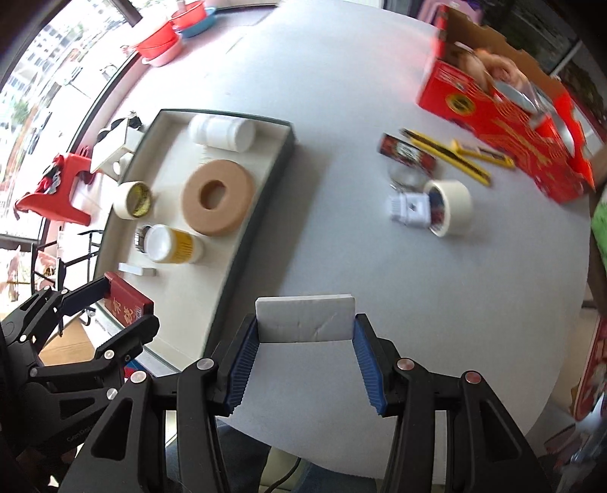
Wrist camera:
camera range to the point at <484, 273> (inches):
8.0
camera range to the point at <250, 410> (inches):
8.7
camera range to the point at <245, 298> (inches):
9.0
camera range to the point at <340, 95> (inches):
9.1
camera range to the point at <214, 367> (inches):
2.8
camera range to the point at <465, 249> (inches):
8.2
